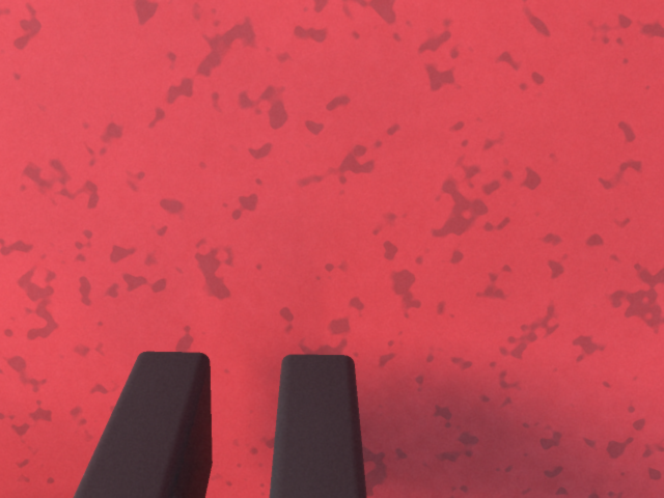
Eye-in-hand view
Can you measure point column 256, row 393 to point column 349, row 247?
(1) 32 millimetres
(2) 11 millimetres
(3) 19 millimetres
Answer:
1
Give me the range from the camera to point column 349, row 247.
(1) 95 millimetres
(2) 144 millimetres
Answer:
2
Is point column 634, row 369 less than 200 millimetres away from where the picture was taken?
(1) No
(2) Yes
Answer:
2
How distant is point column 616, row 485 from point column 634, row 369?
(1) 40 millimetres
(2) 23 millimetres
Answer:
2
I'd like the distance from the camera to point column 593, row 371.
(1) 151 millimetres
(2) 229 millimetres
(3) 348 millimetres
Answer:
1
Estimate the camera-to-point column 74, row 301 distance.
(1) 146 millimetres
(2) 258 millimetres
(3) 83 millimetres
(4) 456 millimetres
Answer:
1
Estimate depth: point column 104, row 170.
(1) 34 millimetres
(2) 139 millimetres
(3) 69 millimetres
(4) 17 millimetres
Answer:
2
